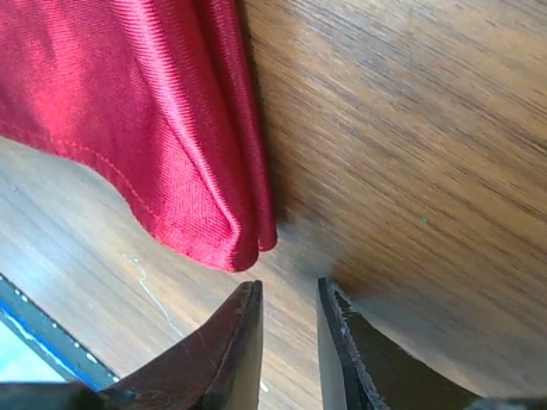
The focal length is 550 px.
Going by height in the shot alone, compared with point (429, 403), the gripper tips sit higher.
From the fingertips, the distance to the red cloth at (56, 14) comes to 92 mm.
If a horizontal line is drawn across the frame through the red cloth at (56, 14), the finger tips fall below it.
